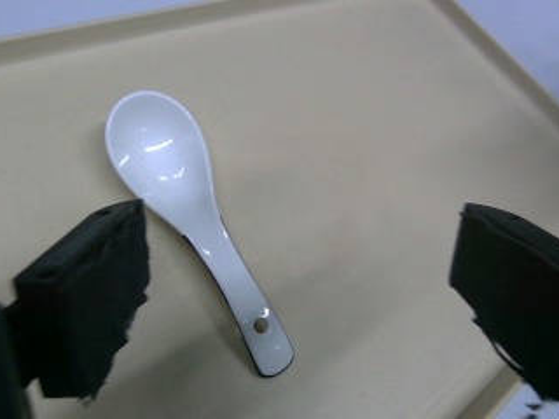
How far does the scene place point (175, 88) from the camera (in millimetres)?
209

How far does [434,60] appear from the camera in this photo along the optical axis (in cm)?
28.9

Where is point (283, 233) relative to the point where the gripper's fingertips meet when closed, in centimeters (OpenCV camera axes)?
(-0.3, 0.4, 7.4)

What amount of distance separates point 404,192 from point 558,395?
15.9 centimetres

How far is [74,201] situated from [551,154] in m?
0.305

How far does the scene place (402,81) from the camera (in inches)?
10.54

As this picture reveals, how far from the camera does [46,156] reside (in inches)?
6.72

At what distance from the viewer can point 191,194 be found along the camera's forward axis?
0.568 feet

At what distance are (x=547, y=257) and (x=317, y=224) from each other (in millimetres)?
128

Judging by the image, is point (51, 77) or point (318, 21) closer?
point (51, 77)

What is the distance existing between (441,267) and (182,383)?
0.465 feet

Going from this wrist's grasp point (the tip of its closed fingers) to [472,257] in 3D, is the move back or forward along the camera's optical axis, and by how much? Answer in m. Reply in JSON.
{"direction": "back", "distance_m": 0.024}

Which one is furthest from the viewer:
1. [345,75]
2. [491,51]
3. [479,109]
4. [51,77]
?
[491,51]

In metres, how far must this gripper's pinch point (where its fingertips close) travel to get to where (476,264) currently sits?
0.047

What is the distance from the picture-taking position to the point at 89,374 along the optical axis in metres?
0.068

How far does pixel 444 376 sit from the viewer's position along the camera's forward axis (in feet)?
0.581

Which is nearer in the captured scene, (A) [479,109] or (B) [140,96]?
(B) [140,96]

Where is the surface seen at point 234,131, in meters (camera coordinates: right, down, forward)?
(-0.025, -0.043, 0.207)

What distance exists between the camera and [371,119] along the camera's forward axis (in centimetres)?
24.2

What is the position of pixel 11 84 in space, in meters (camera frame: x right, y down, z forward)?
(-0.133, -0.062, 0.182)

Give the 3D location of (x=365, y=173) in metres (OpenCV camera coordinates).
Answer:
(0.049, -0.021, 0.220)

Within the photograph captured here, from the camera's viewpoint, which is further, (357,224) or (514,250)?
(357,224)

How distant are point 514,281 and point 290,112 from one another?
0.554 ft

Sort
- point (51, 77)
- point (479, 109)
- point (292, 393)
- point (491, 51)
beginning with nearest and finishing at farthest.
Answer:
point (292, 393) < point (51, 77) < point (479, 109) < point (491, 51)

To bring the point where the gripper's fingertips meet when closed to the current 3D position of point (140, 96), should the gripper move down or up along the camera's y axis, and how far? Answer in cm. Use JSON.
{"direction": "up", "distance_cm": 5.9}

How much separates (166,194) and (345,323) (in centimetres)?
10.0

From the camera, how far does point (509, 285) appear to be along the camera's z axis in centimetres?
7.9
